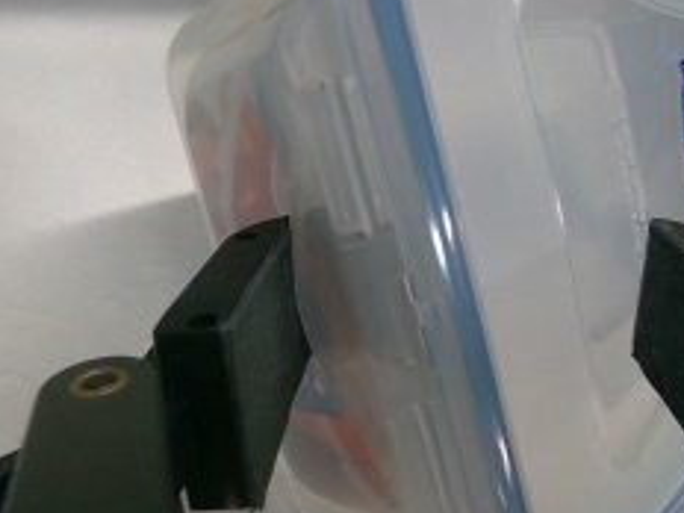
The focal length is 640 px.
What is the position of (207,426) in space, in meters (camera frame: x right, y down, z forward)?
(-0.015, 0.020, 0.077)

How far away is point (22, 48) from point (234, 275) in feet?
0.383

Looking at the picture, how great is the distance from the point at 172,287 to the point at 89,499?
101mm

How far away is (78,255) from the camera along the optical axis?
0.494 ft

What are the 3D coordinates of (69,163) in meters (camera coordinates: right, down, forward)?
(-0.063, -0.022, 0.161)

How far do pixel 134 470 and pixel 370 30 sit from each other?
0.059m

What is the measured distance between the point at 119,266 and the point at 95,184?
2.2 centimetres

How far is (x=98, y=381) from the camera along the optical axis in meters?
0.076

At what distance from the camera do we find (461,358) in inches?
3.43

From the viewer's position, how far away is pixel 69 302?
0.144 m

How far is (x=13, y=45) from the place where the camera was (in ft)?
0.559

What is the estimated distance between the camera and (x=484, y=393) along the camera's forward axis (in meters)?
0.088

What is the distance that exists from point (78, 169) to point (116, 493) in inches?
4.65

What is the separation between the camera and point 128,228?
0.159 metres

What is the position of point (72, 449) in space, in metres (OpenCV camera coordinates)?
(-0.026, 0.019, 0.065)

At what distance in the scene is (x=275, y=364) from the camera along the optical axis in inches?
3.55

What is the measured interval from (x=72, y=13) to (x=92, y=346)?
0.095 meters

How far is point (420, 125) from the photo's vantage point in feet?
0.280
